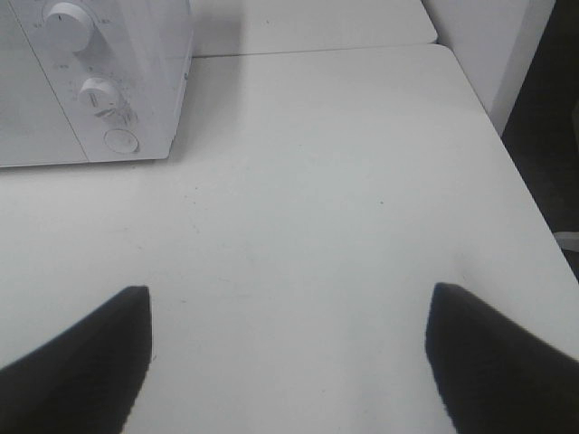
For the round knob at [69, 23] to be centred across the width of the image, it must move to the right.
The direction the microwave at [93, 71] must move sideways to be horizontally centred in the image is right.
